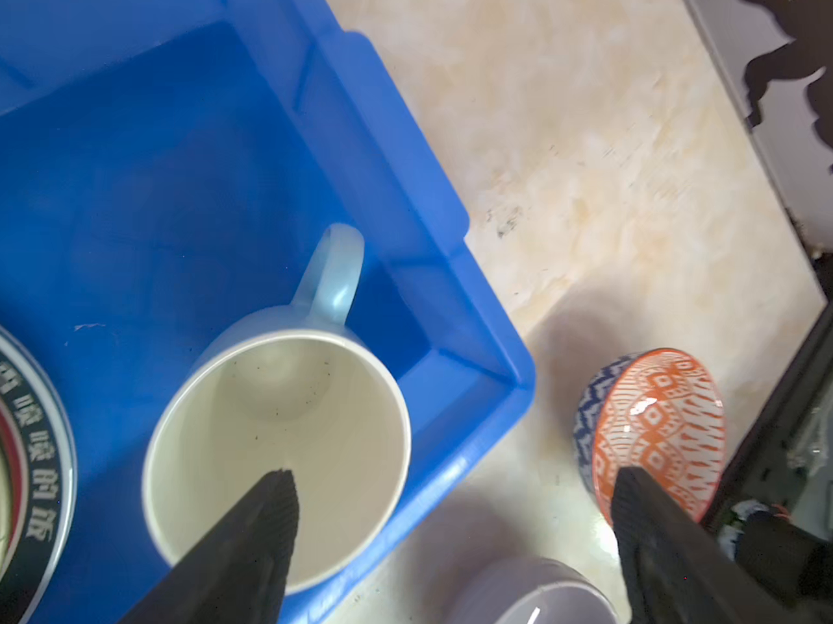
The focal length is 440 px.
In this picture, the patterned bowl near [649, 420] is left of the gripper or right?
right

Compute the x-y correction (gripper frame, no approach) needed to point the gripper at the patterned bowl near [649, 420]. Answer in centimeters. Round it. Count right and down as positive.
[16, 17]

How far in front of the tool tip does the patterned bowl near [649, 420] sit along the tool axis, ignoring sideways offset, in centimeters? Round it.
18

